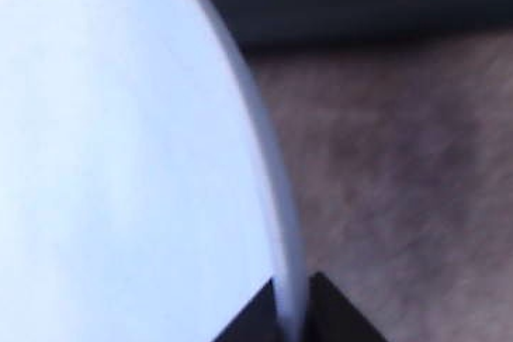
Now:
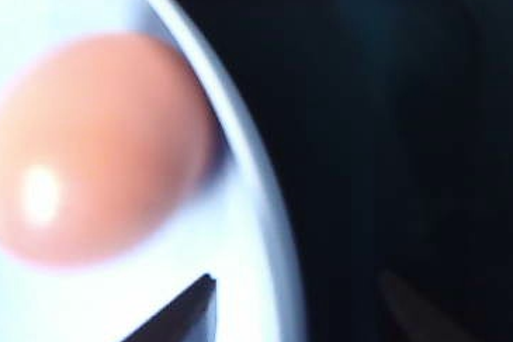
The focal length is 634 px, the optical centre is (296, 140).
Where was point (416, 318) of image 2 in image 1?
on the gripper
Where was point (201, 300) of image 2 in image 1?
on the gripper
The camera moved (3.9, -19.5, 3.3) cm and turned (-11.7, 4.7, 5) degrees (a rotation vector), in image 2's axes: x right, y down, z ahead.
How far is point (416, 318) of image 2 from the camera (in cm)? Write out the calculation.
Same point in image 1: it moves with the camera, so can't triangulate
Depth by eye ≈ 10.2 cm
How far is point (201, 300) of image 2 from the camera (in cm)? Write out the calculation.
Same point in image 1: it moves with the camera, so can't triangulate
Depth by eye ≈ 10.9 cm
